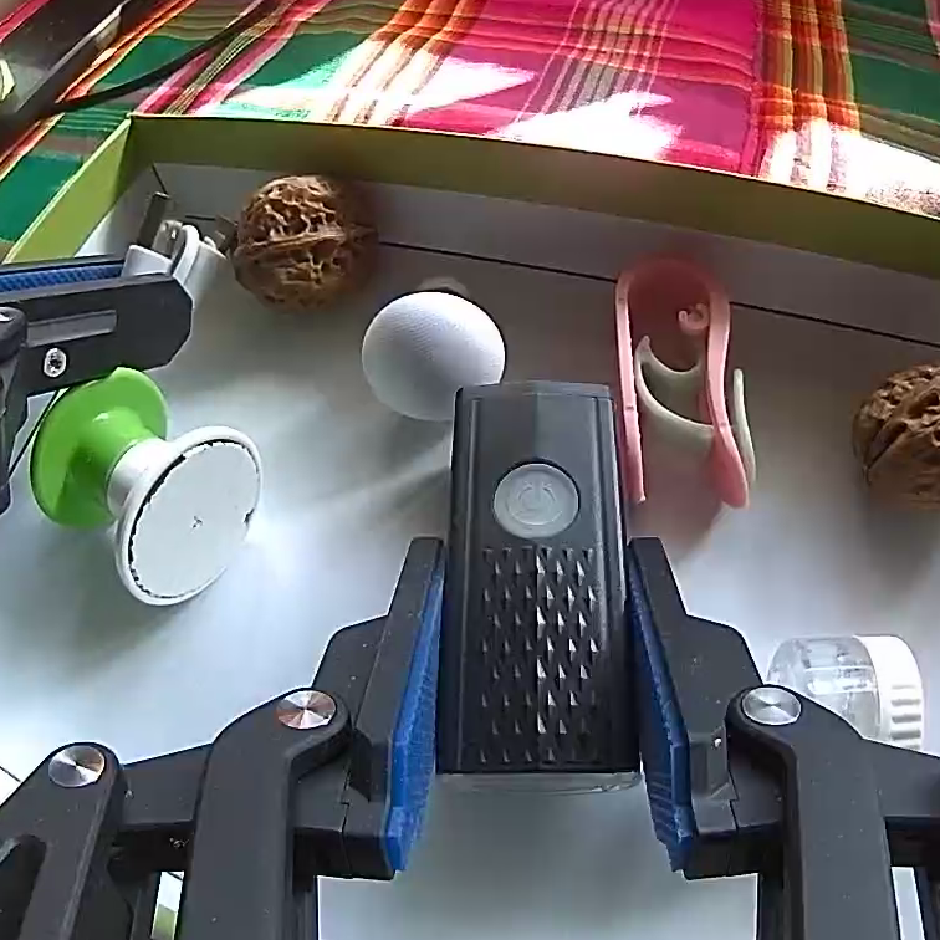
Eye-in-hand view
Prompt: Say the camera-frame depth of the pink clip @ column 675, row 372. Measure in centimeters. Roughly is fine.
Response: 14 centimeters

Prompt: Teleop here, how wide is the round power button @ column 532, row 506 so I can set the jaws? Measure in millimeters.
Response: 13 millimeters

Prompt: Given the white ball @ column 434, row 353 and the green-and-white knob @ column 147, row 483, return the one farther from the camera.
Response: the white ball

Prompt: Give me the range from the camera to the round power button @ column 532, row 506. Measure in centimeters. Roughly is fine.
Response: 11 centimeters

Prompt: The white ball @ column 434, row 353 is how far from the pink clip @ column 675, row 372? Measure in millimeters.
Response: 43 millimeters

